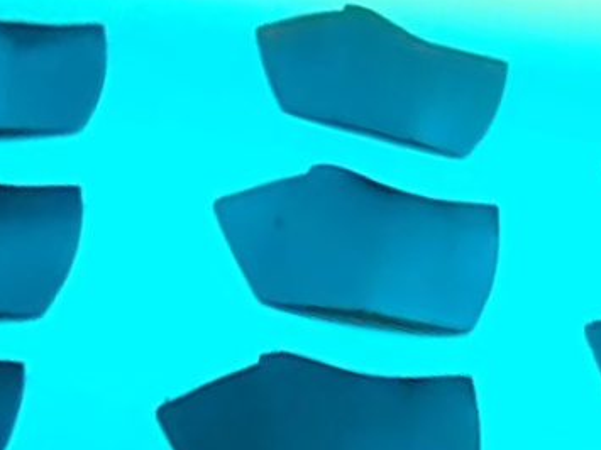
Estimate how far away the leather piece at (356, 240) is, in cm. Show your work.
Edges: (214, 212), (497, 263)
True size ~ 13.4 cm
Size in the image = sqrt((497 - 214)**2 + (263 - 212)**2) = 288 px
Focal length ~ 1090 px
Depth = focal length * true size / size in the image = 1090 * 13.4 / 288 = 50.7 cm
